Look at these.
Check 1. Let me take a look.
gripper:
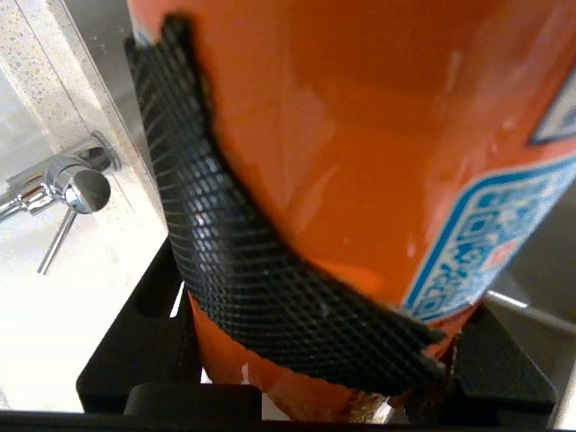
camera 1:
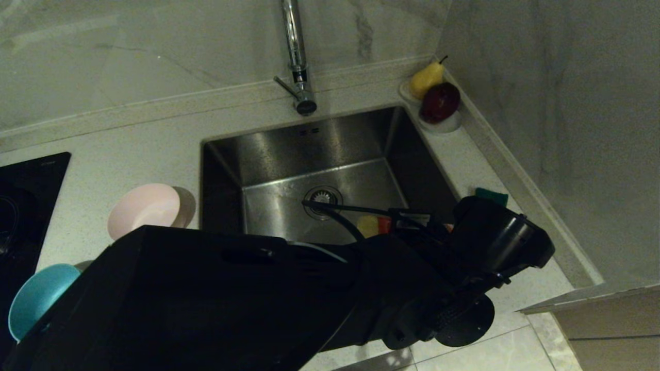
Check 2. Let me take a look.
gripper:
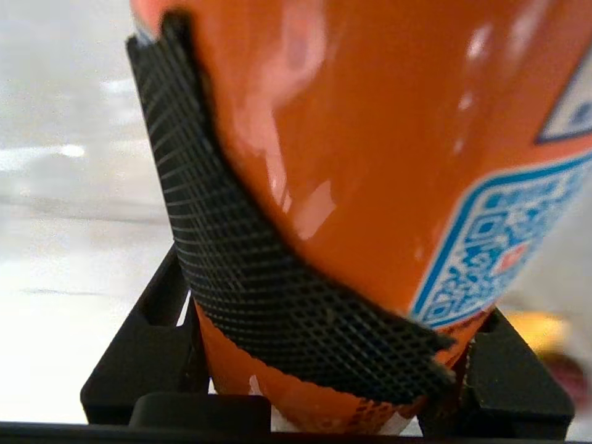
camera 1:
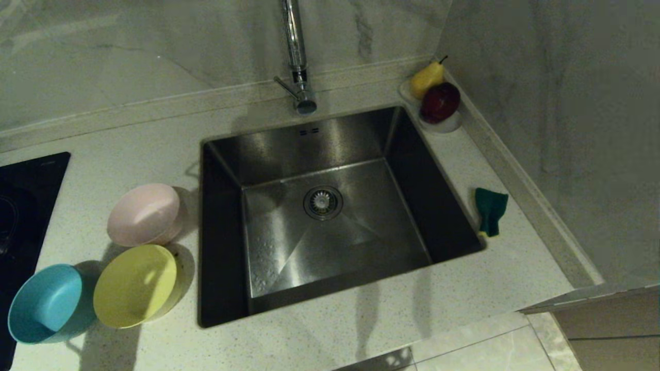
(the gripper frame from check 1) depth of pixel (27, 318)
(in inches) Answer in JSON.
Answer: {"value_in": 18.9}
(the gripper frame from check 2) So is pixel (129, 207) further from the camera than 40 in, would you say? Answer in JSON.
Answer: {"value": false}
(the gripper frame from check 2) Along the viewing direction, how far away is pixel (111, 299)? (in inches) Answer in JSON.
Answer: {"value_in": 18.9}
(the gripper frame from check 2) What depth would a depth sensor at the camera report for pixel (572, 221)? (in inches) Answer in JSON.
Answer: {"value_in": 23.8}
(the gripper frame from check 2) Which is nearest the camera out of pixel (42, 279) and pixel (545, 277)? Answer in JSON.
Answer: {"value": "pixel (42, 279)"}
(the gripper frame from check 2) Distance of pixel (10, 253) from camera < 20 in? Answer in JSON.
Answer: {"value": true}
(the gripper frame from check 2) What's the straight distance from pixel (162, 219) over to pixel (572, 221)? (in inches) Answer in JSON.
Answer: {"value_in": 22.6}
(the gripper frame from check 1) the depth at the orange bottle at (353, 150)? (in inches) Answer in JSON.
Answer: {"value_in": 2.0}
